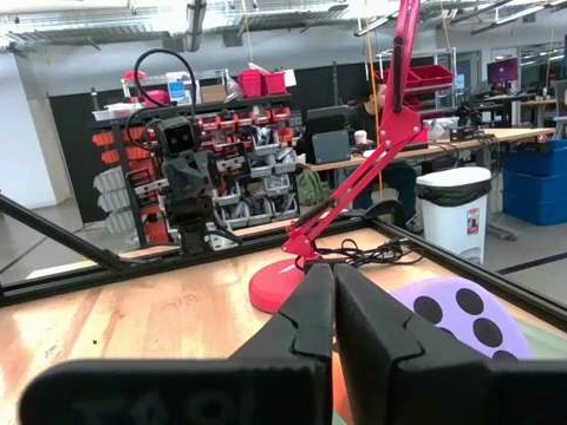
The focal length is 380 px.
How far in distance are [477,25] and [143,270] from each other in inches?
213.10

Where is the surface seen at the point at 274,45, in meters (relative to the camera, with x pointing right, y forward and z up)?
(-0.106, 4.748, 2.064)

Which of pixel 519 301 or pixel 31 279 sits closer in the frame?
pixel 519 301

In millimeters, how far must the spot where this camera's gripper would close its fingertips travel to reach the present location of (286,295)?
410

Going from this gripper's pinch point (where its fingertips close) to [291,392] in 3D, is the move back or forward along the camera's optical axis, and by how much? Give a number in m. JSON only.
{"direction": "back", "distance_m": 0.074}

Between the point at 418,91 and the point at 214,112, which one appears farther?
the point at 418,91

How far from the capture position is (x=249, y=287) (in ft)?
1.866

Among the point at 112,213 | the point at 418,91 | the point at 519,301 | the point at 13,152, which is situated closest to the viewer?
the point at 519,301

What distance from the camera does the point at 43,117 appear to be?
4.643m

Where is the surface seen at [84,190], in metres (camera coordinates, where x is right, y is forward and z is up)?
(-1.921, 3.745, 0.211)

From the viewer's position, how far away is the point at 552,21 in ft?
15.440

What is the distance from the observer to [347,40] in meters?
4.859

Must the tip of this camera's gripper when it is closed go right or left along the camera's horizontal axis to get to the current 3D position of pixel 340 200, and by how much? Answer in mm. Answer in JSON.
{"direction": "right", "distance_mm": 65}

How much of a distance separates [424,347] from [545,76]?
6.084m

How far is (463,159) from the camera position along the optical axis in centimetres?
300.6

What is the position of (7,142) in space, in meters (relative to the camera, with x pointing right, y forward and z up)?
(-3.229, 4.548, 0.823)

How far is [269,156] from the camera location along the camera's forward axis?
2253 mm

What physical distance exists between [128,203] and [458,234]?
206.4 cm

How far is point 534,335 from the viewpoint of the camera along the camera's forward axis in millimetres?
386

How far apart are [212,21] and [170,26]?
47.3cm

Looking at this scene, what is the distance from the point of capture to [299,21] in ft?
15.171

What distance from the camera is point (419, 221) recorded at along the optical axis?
2590 millimetres

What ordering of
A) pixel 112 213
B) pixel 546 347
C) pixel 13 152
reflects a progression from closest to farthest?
pixel 546 347
pixel 112 213
pixel 13 152

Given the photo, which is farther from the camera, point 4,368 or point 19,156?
point 19,156

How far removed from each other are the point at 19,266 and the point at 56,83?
2.478 meters

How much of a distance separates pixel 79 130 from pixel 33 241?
1.166 m

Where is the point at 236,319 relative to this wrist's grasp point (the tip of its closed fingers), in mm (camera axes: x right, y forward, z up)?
(-76, 406, -124)
